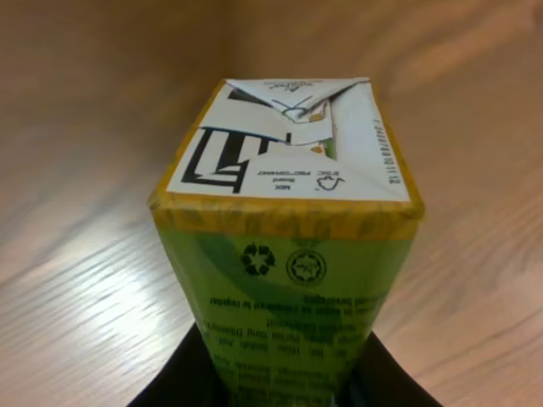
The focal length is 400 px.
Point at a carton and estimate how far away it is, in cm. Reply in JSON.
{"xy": [286, 202], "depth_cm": 5.2}
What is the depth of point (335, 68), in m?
0.210
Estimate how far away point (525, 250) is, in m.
0.298
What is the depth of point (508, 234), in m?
0.288
